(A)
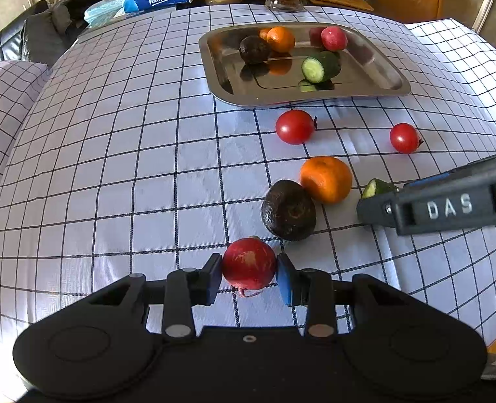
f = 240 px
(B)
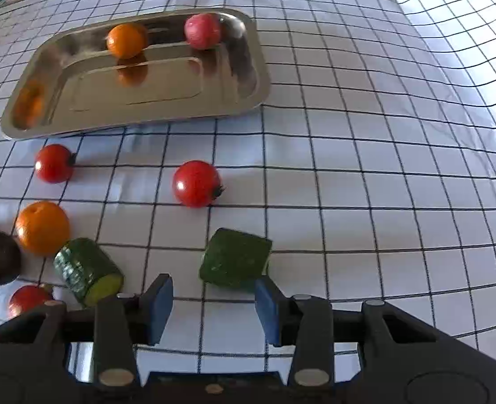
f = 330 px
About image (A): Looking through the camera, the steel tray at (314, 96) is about 0.22 metres away.
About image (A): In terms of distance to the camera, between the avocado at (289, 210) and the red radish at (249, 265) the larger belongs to the avocado.
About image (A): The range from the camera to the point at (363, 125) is 0.24 metres.
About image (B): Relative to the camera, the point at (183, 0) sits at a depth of 0.42 metres.
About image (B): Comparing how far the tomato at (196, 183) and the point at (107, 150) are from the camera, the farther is the point at (107, 150).
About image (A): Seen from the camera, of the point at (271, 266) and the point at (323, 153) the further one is the point at (323, 153).
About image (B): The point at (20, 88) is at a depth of 0.27 metres.
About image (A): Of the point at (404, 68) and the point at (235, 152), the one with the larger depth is the point at (404, 68).
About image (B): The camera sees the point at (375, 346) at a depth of 0.07 metres.
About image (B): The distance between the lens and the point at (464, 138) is 0.30 metres.
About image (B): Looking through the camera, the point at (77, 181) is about 0.25 metres away.
